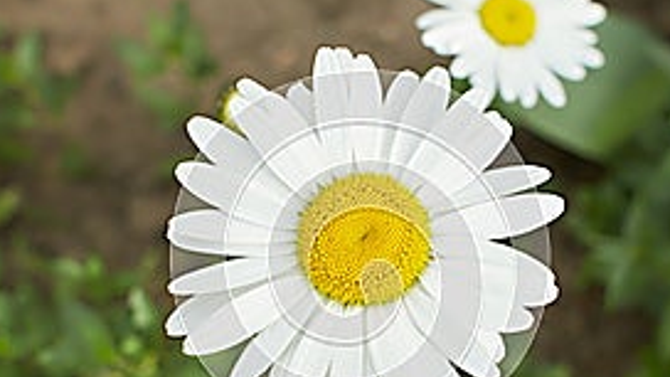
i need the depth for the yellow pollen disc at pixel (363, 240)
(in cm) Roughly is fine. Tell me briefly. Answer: The depth is 38 centimetres.
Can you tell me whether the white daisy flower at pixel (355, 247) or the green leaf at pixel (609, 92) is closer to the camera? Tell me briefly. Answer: The white daisy flower sits closer.
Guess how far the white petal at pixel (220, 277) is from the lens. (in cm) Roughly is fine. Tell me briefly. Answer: That's 39 centimetres.
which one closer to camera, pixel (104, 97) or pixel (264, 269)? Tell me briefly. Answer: The nearer one is pixel (264, 269).
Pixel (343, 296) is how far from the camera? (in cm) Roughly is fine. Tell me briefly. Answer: Close to 38 centimetres.
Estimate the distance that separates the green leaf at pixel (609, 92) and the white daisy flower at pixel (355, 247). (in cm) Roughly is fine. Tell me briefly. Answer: About 20 centimetres.
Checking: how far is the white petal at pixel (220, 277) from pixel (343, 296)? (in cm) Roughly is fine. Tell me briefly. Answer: Estimated: 2 centimetres.
